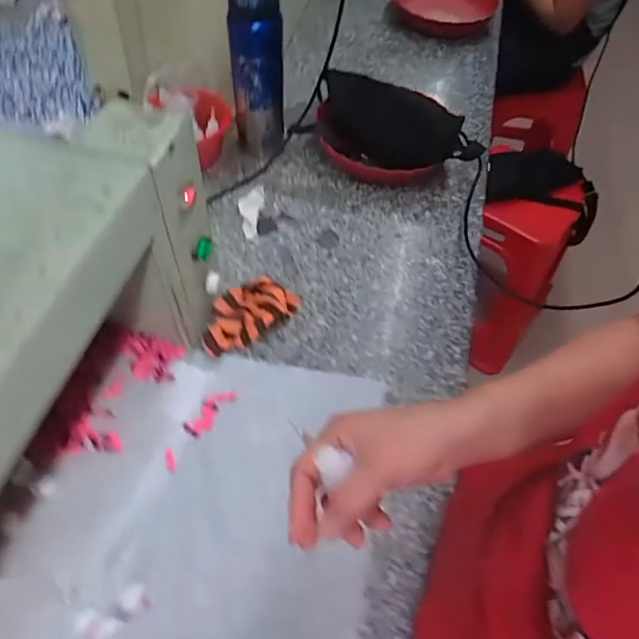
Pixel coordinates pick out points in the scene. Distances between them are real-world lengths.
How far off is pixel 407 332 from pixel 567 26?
116.3cm

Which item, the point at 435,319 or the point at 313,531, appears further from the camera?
the point at 435,319

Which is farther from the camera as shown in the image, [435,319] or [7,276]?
[435,319]

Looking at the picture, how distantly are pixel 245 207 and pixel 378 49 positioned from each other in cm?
57.9

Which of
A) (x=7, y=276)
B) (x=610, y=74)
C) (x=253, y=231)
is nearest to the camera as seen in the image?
(x=7, y=276)

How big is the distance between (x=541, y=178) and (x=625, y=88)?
522mm

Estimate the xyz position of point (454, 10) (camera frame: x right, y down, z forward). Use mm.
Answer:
(344, -787, 1285)

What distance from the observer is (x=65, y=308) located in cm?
35.3

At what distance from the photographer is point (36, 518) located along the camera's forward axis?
0.510m

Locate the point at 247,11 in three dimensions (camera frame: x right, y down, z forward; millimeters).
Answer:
(-100, -425, 692)

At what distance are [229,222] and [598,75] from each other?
127.9 centimetres

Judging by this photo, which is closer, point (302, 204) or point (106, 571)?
point (106, 571)

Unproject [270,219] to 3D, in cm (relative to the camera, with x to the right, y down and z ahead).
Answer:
(-7.8, -16.0, 80.2)

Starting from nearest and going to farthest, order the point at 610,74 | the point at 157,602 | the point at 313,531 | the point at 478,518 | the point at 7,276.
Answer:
the point at 313,531, the point at 7,276, the point at 478,518, the point at 157,602, the point at 610,74

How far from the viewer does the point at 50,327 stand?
34.6 cm

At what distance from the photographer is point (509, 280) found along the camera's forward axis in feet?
4.191

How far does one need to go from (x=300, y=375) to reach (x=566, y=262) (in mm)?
1205

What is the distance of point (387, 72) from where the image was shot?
3.475 ft

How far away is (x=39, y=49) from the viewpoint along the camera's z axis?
1.026 m

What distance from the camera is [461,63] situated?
109.7 cm

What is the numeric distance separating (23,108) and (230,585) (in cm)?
86.2

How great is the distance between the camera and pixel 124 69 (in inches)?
32.88

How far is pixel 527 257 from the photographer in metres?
1.262
